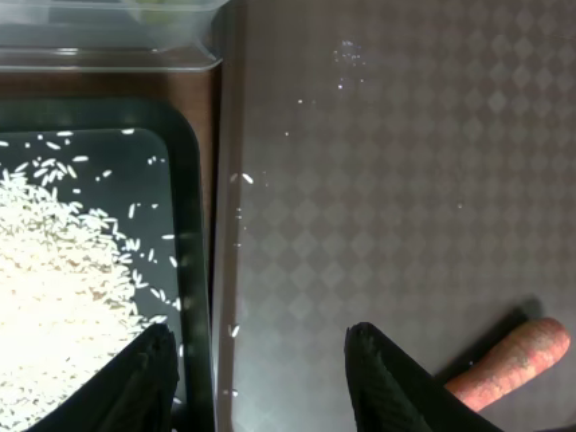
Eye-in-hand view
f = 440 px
If this photo were rotated 180 degrees, which side would the carrot be on, right or left?
A. left
B. right

A

Sweeping sideways from the photo's centre, which direction gets you to the carrot before you hit the edge, right or left?
A. right
B. left

A

